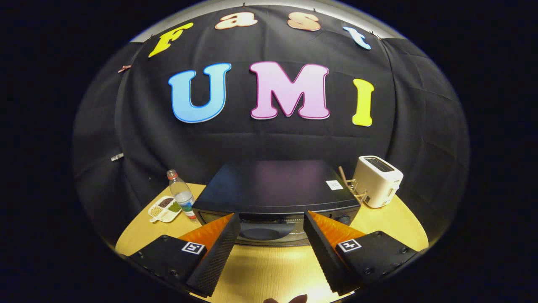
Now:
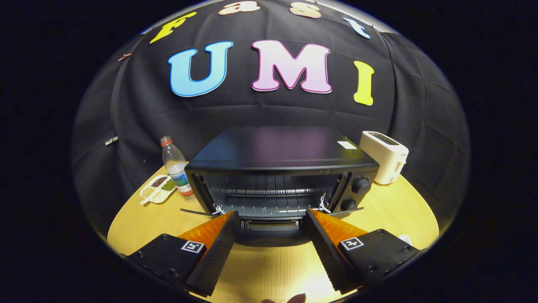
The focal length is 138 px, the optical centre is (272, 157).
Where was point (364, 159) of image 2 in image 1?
[345, 202]
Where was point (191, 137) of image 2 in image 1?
[194, 161]
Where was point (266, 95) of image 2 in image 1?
[265, 123]
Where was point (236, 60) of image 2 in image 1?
[234, 83]
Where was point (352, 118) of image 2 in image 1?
[351, 142]
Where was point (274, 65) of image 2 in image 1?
[272, 91]
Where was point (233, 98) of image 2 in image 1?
[233, 125]
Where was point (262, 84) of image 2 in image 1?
[260, 112]
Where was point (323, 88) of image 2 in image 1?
[321, 114]
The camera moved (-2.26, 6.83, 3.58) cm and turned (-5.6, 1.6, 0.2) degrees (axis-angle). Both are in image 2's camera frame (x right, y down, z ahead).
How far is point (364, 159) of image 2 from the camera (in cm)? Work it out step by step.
Match in image 1: (345, 202)
Lens distortion: too large to triangulate
Estimated depth ≈ 20.3 cm
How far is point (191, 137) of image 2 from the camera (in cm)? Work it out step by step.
Match in image 1: (194, 161)
Lens distortion: too large to triangulate
Estimated depth ≈ 54.7 cm
